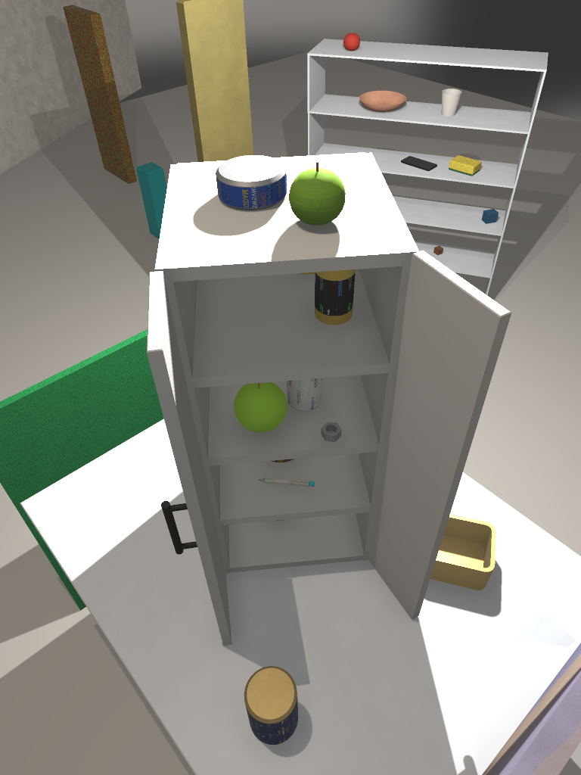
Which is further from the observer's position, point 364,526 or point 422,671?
point 364,526

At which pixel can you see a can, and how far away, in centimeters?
[251, 182], 65.3 centimeters

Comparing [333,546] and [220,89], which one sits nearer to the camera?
[333,546]

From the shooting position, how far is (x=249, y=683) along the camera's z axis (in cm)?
79.7

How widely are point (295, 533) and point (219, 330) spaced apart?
1.573ft

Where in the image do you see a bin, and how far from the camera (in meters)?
(467, 549), 1.055 meters

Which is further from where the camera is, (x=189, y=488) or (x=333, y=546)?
(x=333, y=546)

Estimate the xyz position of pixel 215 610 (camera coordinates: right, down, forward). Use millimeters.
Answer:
(-112, 333, 848)

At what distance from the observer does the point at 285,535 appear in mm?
1071

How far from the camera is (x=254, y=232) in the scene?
0.639 meters

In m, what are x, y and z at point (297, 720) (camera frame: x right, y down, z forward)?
(0.011, 0.496, 0.848)

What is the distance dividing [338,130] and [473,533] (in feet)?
13.258

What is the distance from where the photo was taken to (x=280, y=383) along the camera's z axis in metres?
0.915

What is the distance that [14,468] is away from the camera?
1.260 m

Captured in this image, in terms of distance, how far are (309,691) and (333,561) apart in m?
0.224

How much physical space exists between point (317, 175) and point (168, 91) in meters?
5.304

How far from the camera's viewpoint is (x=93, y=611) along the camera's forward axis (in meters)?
0.991

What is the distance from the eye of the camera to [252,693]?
78.7 cm

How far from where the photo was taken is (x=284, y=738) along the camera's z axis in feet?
2.710
